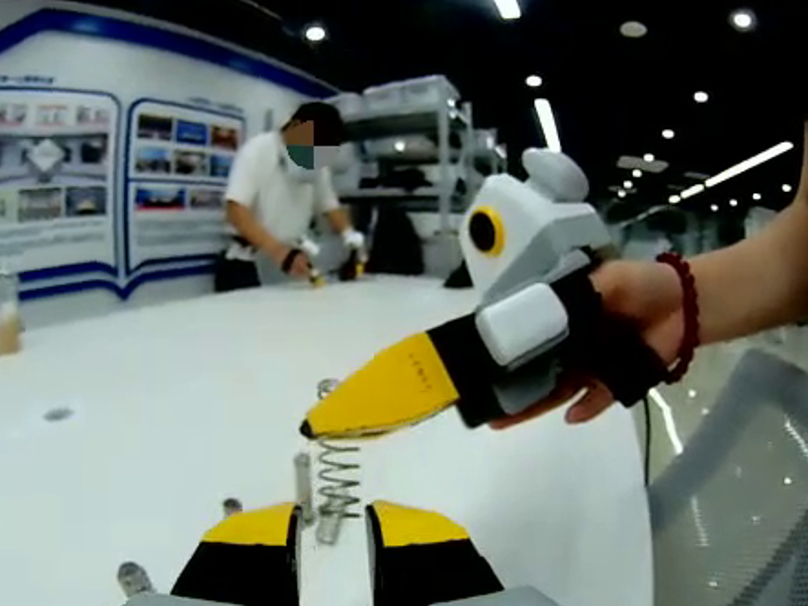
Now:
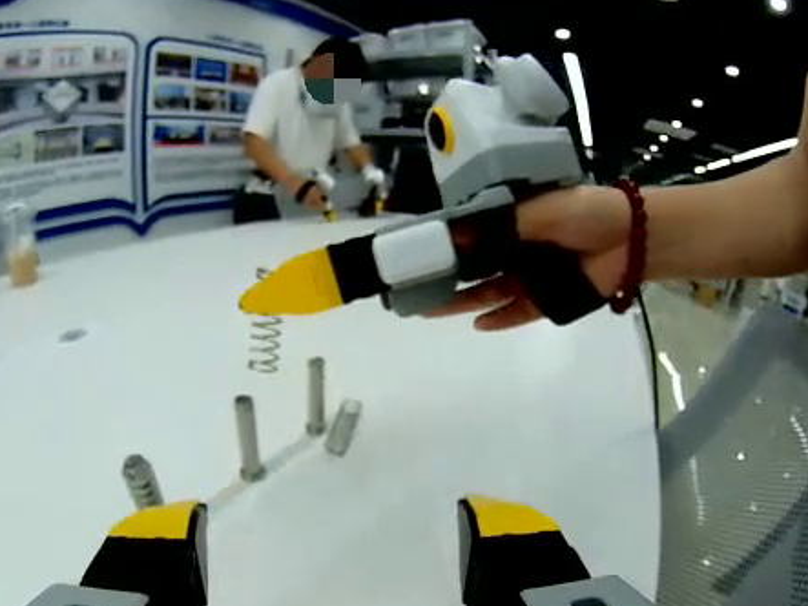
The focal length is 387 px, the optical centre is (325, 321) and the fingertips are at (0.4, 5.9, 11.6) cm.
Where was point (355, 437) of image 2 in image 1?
[345, 525]
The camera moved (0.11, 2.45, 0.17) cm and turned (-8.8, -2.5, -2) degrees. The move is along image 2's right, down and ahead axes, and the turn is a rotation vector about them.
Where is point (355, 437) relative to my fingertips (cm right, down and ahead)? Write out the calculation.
In image 1: (345, 525)
Lens distortion: too large to triangulate
Depth by eye ≈ 27.3 cm
Right of the camera ≈ 2.2 cm
Down from the camera ≈ 8.5 cm
Offset = (right, down, depth) − fingertips = (2.2, 8.5, 27.3) − (0.4, 5.9, 11.6) = (1.8, 2.6, 15.7) cm
Is that point where the fingertips would close? no
